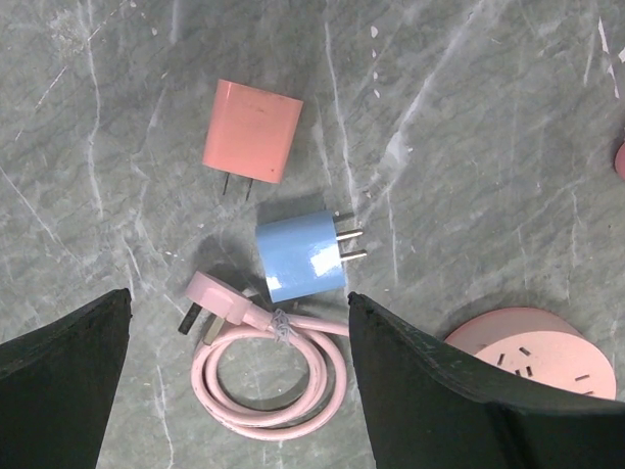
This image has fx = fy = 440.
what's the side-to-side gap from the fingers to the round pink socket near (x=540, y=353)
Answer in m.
About 0.168 meters right, I think.
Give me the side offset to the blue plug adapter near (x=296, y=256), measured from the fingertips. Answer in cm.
2.7 centimeters right.
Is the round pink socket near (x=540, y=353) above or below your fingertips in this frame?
The round pink socket near (x=540, y=353) appears below the fingertips in the frame.
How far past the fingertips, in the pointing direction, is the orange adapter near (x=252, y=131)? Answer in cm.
Close to 9.7 centimeters.
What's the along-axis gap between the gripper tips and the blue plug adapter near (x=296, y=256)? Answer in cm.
Approximately 6.3 centimeters.
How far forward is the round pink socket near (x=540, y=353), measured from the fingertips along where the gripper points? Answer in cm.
About 3.1 centimeters, forward only.
